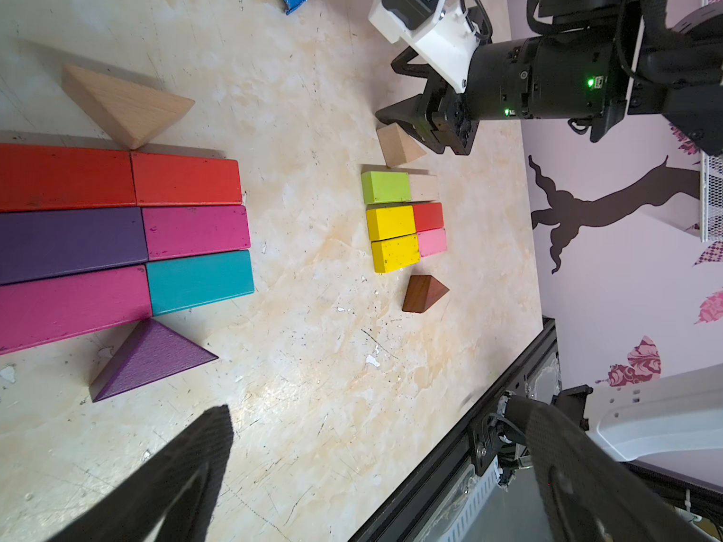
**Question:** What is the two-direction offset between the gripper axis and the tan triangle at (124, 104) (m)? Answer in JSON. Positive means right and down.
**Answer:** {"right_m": -0.129, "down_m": -0.075}

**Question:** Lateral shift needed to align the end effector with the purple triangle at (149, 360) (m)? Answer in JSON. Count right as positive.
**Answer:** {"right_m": -0.118}

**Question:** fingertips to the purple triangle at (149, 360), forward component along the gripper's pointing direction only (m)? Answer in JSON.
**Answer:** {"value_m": 0.060}

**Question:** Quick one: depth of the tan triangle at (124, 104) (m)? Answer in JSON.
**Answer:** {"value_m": 0.163}

